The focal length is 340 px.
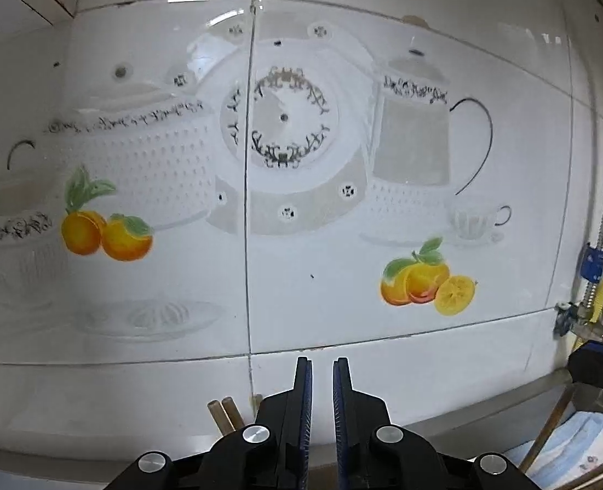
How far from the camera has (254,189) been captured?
209 millimetres

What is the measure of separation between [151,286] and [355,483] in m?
0.19

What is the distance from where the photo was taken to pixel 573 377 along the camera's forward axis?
0.407 ft

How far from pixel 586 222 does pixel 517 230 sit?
14.7cm

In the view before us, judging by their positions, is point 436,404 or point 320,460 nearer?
point 320,460

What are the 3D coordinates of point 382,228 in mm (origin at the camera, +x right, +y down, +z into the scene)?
(58, -13, 237)

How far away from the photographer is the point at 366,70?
0.21 metres

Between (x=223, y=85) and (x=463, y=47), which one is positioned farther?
(x=463, y=47)

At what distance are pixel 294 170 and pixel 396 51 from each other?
0.379 ft

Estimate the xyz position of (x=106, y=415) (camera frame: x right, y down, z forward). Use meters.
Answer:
(-0.164, 0.133, 0.217)

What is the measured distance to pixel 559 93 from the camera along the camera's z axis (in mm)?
251

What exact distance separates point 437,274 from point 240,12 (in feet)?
0.80

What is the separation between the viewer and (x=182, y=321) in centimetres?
21.8

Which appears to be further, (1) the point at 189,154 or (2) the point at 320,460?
(2) the point at 320,460

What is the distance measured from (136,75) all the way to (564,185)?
15.70 inches

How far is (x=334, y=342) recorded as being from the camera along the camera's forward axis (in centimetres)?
25.2

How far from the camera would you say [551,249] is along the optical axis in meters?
0.29

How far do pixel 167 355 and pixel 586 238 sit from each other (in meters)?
0.47

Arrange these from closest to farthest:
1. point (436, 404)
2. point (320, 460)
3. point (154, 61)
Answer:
point (154, 61), point (320, 460), point (436, 404)

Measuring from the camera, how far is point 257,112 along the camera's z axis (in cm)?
19.8

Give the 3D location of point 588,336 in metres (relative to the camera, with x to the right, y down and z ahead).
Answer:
(0.339, 0.098, 0.281)

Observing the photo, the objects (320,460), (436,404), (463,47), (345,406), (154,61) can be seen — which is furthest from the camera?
(436,404)

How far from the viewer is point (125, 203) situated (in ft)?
0.62
